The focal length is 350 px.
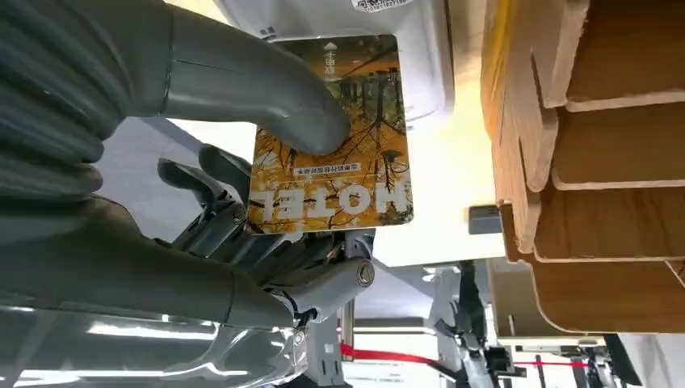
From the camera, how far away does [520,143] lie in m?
0.11

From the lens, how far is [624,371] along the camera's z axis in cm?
92.2

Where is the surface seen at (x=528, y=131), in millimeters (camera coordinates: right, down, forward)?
(54, -19, 101)

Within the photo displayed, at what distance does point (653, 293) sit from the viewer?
0.424 ft

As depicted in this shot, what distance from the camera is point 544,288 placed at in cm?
13.2

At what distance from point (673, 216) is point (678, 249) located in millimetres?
12

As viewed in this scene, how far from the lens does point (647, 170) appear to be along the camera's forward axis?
8.8 centimetres

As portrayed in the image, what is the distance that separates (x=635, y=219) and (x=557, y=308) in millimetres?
40

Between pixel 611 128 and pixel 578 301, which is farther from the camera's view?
pixel 578 301

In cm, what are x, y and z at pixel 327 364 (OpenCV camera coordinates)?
(-5.6, 61.8, 128.0)

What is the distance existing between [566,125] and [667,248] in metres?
0.05

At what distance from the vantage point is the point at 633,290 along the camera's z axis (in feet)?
0.43

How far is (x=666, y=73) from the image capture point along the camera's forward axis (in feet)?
0.28

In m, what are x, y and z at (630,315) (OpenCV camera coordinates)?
(0.103, 0.042, 0.123)

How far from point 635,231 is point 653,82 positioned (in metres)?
0.05

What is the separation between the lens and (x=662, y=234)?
4.12 inches

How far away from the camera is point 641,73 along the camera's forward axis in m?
0.09

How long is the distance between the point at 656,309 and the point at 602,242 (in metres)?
0.05

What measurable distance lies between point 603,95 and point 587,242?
4.8 centimetres
